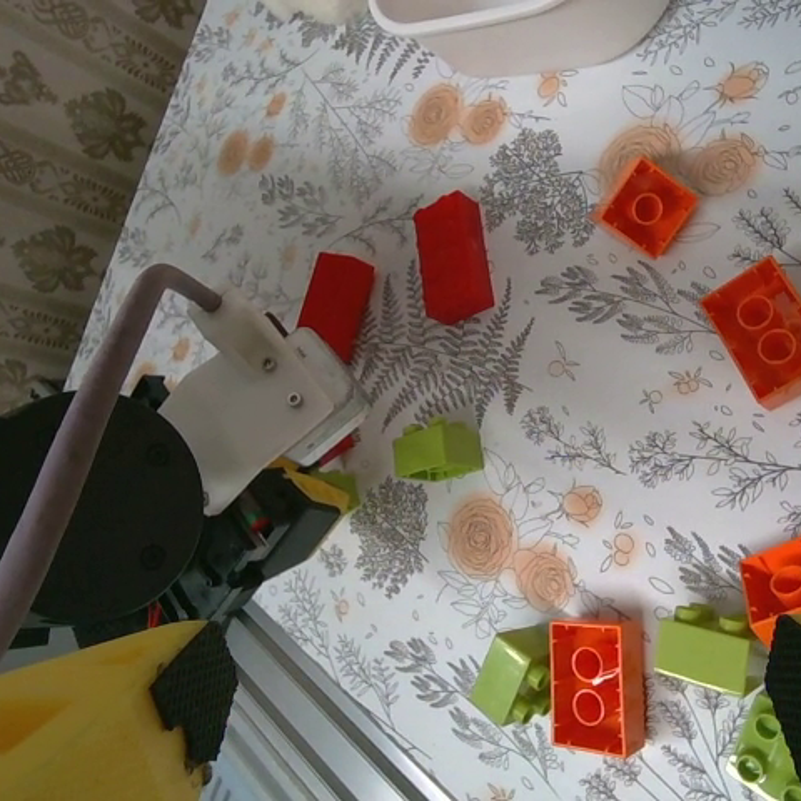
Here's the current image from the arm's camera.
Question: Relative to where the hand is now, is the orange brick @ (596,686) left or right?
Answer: right

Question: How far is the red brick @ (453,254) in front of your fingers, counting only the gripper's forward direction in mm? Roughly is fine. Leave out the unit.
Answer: 268

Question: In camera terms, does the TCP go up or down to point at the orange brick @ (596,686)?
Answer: down

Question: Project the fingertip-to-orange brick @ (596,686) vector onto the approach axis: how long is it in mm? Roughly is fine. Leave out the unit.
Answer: 112

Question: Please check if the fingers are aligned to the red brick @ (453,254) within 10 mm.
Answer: Nope.

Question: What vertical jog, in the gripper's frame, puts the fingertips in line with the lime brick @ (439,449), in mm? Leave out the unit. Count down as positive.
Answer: 77

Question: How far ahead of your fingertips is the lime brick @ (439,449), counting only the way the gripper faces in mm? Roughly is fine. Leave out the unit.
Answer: 195

